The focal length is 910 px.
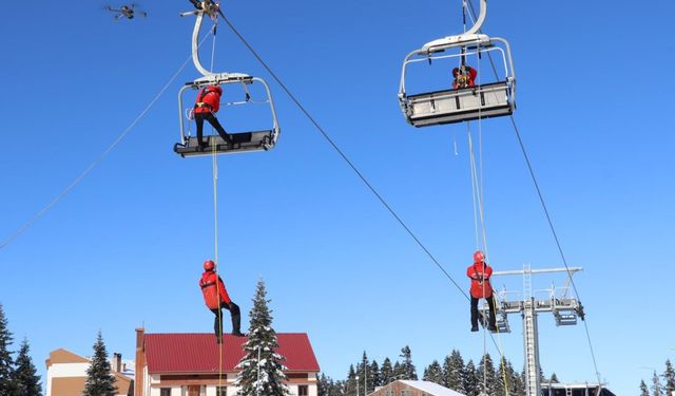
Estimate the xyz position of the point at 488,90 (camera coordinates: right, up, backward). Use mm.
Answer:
(2707, 1924, -16359)

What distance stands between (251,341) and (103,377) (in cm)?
1362

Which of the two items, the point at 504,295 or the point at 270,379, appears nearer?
the point at 504,295

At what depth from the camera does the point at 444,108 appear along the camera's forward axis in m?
16.7

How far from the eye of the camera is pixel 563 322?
4941 cm

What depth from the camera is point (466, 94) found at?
16.5 meters

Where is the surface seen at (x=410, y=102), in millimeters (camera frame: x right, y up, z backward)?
(1358, 1759, -16953)

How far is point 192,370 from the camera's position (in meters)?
79.1

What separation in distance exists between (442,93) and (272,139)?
10.6ft

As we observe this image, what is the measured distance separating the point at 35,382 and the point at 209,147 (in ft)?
168

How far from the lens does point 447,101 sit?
658 inches

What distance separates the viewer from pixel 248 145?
55.8 ft

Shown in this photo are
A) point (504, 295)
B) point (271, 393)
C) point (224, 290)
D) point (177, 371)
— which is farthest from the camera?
point (177, 371)

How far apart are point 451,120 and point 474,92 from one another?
0.68m

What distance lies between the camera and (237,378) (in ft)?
190

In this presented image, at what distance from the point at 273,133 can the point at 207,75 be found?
5.24 feet

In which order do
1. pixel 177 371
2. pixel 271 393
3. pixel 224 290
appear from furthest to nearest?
pixel 177 371, pixel 271 393, pixel 224 290

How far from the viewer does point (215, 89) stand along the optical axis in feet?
53.9

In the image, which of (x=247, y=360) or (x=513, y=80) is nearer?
(x=513, y=80)

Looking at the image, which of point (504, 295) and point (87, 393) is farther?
point (87, 393)

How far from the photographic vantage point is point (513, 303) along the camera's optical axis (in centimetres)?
4891

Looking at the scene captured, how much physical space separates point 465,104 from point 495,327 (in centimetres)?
499

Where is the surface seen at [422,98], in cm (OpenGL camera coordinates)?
(157, 183, -1691)
